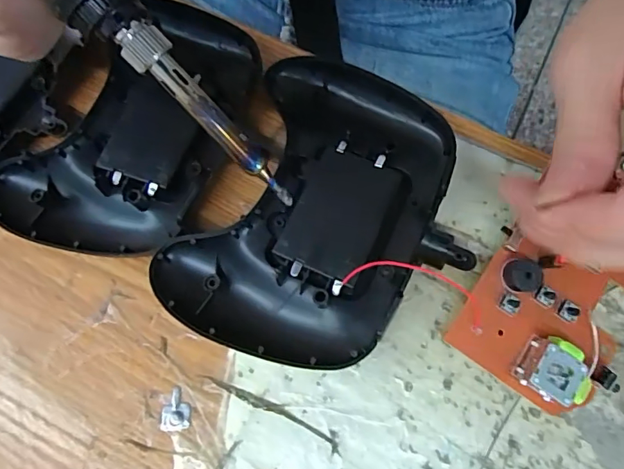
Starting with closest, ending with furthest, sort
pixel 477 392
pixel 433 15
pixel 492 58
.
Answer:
1. pixel 477 392
2. pixel 433 15
3. pixel 492 58

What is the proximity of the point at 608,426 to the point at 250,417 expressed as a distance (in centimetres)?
12.9

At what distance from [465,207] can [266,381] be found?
106mm

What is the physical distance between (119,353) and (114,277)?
31mm

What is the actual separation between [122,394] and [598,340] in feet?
0.587

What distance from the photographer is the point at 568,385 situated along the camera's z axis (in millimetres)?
161

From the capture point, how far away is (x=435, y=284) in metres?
0.191

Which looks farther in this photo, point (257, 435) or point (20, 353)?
point (20, 353)

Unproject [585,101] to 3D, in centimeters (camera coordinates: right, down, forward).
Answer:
(8.3, -4.1, 13.6)

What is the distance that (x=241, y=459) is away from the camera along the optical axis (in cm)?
18.1

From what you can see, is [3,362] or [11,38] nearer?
[11,38]

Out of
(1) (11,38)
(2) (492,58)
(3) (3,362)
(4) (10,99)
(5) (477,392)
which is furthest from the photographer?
(2) (492,58)

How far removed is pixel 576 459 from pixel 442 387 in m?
0.051

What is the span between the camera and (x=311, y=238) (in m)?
0.189

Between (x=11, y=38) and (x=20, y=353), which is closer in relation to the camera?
(x=11, y=38)

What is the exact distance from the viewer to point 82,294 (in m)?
0.208

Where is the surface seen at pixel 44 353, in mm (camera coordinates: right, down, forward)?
(-104, 45, 203)

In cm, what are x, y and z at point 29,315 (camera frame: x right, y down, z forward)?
(-11.3, 3.1, 20.8)

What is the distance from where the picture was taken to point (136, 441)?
0.621ft

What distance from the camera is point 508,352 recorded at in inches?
6.89

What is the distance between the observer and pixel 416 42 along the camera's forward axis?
0.341m

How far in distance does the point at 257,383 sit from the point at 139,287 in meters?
0.064

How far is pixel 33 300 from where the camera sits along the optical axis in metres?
0.210
